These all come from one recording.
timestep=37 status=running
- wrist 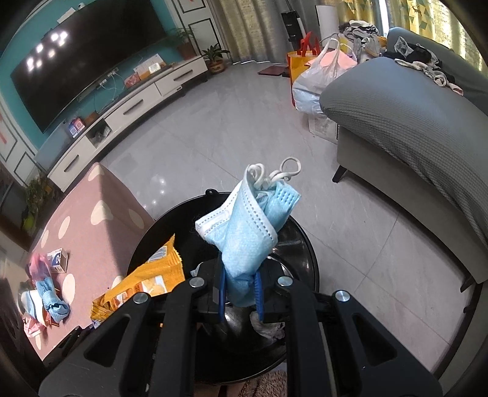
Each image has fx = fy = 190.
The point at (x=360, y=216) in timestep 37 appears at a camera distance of 563 mm.
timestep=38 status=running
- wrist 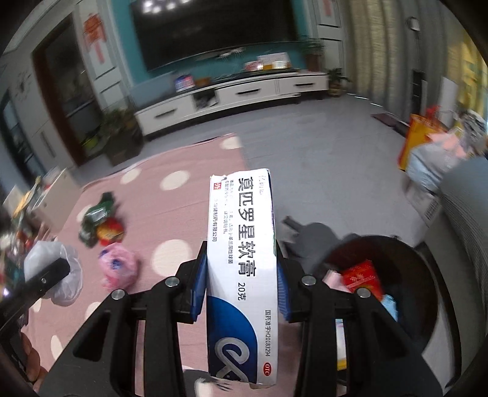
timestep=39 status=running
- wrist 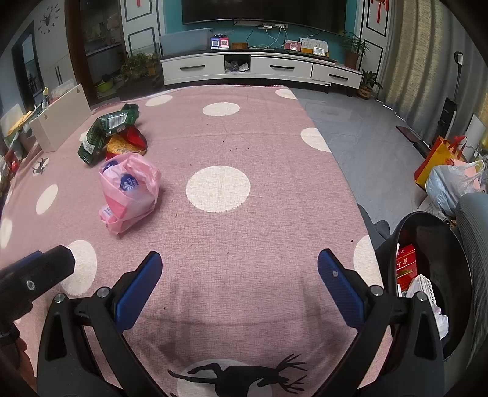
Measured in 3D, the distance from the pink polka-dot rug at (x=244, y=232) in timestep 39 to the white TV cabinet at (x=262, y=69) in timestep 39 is 1735 mm.
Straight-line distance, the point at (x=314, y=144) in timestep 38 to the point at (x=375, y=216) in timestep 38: 652 mm.
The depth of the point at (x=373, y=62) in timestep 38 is 1304 mm.
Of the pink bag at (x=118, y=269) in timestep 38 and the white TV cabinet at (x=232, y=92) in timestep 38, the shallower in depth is the pink bag.
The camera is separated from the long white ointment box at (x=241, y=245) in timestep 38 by 99 mm.
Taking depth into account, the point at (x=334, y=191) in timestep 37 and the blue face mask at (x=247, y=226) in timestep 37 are 655 mm apart.
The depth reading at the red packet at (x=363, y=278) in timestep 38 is 253 mm.
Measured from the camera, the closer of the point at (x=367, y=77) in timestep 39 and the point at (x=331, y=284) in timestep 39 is the point at (x=331, y=284) in timestep 39.
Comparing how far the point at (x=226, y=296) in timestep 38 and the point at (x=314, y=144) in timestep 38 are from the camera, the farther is the point at (x=314, y=144) in timestep 38.
